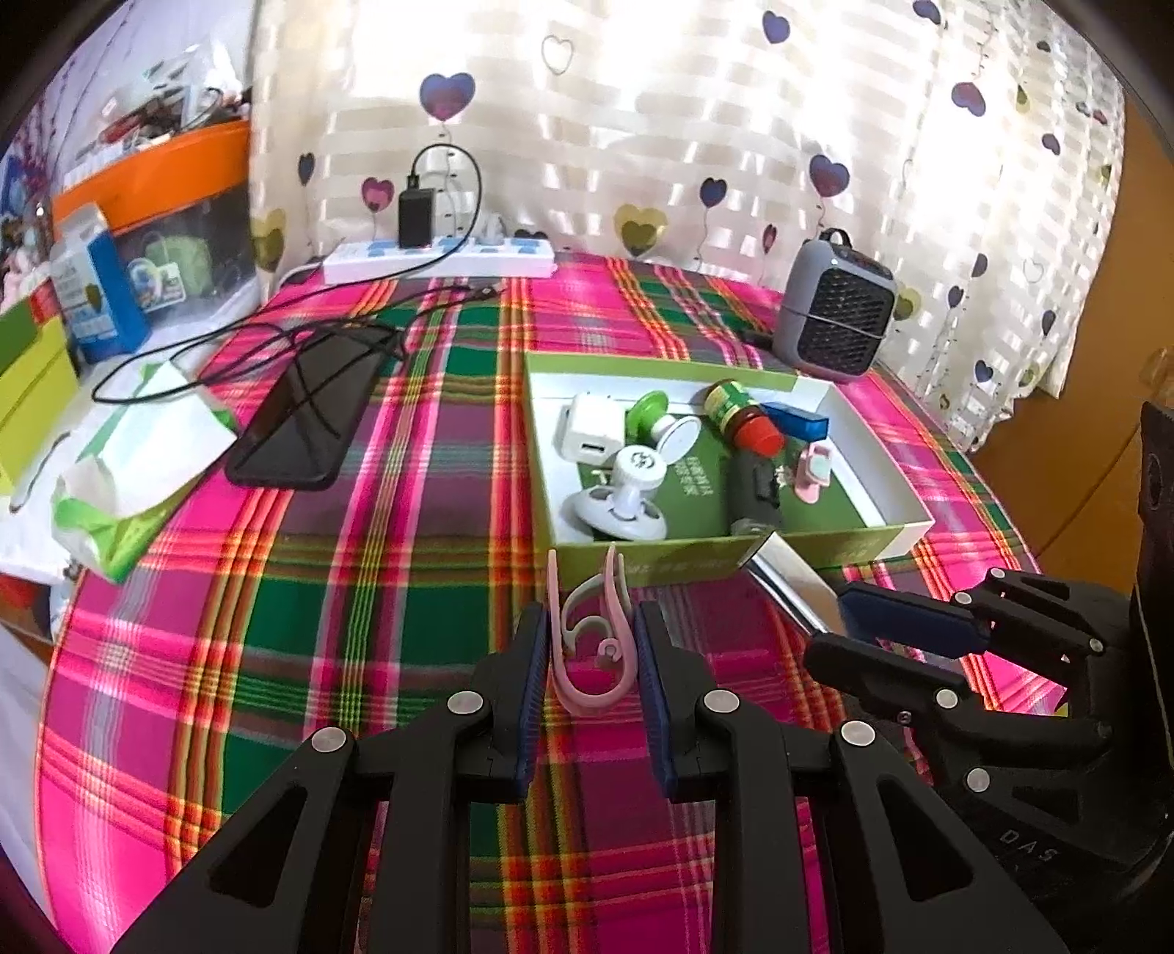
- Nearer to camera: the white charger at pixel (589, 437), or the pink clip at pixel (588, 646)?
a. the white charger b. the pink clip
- b.
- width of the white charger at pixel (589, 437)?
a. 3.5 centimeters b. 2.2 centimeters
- a.
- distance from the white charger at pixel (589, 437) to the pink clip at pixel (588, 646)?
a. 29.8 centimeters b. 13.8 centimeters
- b.
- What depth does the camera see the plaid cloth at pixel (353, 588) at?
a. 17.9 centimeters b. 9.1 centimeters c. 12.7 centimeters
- a.
